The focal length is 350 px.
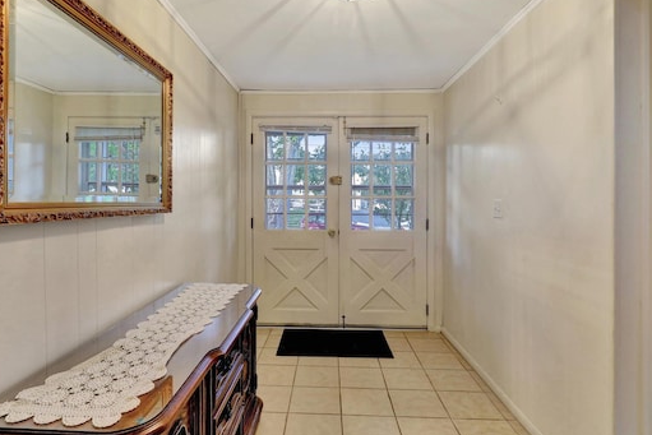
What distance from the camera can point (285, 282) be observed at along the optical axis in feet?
11.7

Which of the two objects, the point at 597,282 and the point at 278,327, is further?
the point at 278,327

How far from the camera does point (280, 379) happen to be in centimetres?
257

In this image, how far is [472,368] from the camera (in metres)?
2.83

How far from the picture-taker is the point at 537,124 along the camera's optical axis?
1.94 m

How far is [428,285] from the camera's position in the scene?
3.59m

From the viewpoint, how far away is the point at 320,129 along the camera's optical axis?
11.4 feet

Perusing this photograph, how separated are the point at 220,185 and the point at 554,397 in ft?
8.25

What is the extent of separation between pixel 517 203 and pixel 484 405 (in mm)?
1296

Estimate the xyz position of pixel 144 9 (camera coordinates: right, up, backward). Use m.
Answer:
(-0.87, 1.00, -1.61)

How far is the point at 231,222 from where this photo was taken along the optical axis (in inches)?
126

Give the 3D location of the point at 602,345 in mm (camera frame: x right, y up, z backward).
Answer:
(1135, -522, -1541)

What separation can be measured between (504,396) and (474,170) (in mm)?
1563

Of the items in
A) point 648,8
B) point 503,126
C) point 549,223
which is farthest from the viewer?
point 503,126

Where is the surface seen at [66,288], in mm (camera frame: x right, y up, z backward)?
(-864, -236, -1135)

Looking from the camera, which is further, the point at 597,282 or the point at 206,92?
the point at 206,92

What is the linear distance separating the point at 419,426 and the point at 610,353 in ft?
3.53

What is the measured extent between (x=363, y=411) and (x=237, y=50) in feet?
8.37

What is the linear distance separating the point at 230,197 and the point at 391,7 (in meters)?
2.01

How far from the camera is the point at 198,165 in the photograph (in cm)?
232

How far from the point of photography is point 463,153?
3.00 m

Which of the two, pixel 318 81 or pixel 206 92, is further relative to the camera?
pixel 318 81

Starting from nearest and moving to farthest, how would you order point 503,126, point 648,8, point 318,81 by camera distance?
point 648,8 → point 503,126 → point 318,81
